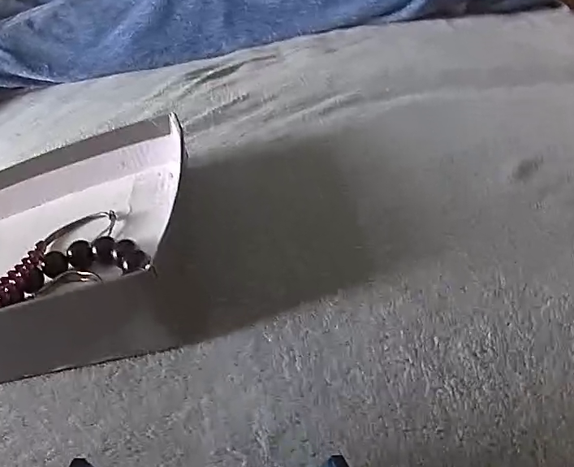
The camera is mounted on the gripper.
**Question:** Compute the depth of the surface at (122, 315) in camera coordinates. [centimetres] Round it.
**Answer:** Maybe 17 centimetres.

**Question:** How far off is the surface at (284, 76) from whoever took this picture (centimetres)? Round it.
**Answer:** 51 centimetres.

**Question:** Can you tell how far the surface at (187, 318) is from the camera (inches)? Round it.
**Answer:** Somewhere near 8 inches.

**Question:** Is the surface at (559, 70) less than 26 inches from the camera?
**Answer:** Yes

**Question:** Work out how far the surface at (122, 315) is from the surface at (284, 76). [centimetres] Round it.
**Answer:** About 40 centimetres, straight-line.

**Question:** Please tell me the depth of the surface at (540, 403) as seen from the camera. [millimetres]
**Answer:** Its depth is about 133 millimetres.

